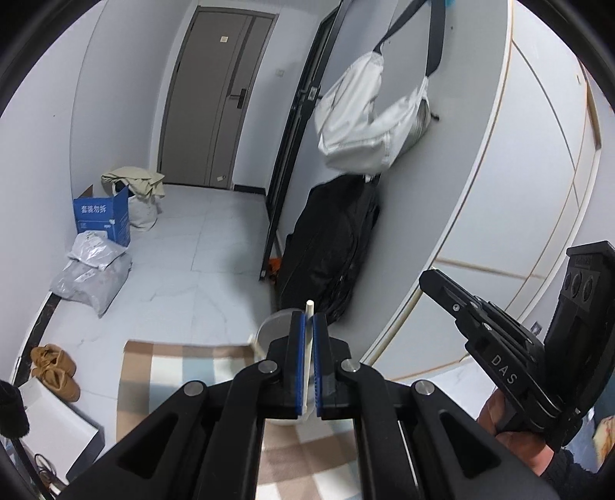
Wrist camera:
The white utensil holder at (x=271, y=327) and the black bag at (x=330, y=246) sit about 288 mm from each other.
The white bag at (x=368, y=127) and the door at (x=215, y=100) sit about 2206 mm from each other.
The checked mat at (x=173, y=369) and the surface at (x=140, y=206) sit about 1321 mm from each other.
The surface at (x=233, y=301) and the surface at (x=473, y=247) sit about 1036 mm from each other.
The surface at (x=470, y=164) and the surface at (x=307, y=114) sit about 738 mm from each other.
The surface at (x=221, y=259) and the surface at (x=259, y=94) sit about 1721 mm from each other.
